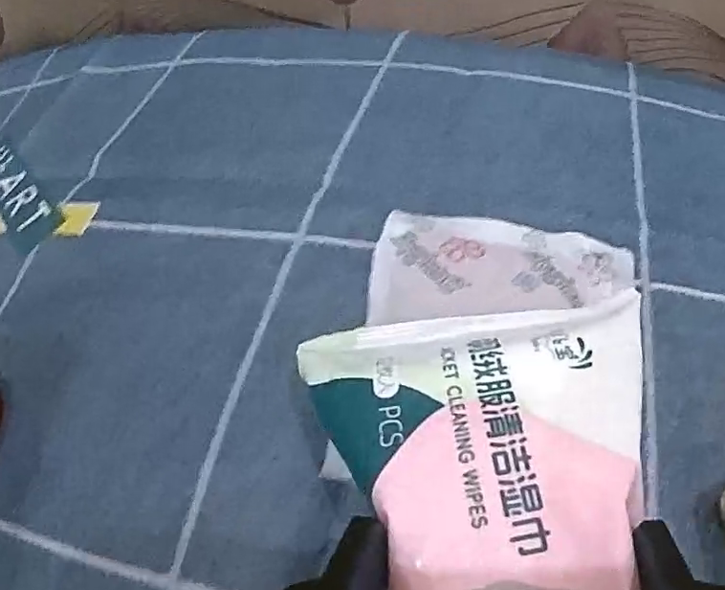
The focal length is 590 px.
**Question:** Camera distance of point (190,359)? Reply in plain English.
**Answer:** Relative to the camera, point (190,359) sits at a depth of 18.5 cm.

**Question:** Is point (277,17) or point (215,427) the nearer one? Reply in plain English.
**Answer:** In this photo, of point (277,17) and point (215,427), the one closer to the camera is point (215,427).

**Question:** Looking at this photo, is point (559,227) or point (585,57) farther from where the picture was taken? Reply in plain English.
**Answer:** Comparing point (559,227) with point (585,57), the object at greater depth is point (585,57).

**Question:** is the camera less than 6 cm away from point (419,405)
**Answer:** No

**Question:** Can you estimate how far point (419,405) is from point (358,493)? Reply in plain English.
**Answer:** The direct distance between point (358,493) and point (419,405) works out to 3.9 cm.

